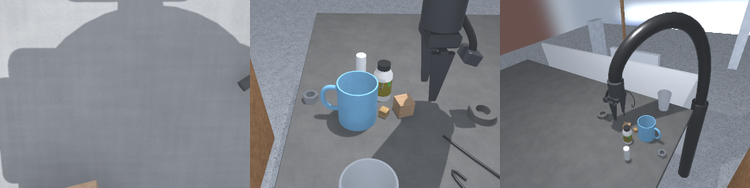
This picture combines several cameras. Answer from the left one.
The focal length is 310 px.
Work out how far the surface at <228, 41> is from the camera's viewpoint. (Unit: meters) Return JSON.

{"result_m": 0.146}

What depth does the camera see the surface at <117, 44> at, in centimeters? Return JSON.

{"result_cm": 14.2}

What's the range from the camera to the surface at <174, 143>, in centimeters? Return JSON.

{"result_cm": 15.7}

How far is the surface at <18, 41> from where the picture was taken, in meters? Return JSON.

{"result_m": 0.137}

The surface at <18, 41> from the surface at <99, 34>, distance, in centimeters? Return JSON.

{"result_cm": 3.6}

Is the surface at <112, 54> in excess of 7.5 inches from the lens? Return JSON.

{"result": false}

